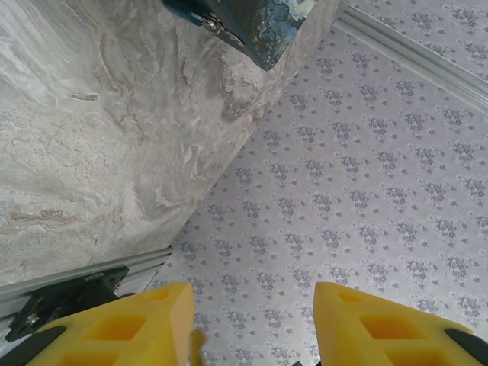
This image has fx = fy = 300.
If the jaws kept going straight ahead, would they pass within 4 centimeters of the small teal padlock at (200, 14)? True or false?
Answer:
false
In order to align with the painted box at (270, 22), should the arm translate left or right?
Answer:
right
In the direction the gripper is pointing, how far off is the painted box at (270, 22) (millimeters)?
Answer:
201 millimeters
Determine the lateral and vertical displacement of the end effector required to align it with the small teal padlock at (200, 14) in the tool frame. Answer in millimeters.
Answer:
40 millimeters to the left, then 91 millimeters up
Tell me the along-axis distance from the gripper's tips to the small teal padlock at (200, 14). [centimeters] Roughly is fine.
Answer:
19 centimeters
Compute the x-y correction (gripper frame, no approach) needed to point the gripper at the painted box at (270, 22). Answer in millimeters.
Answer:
14 millimeters to the right, then 85 millimeters up
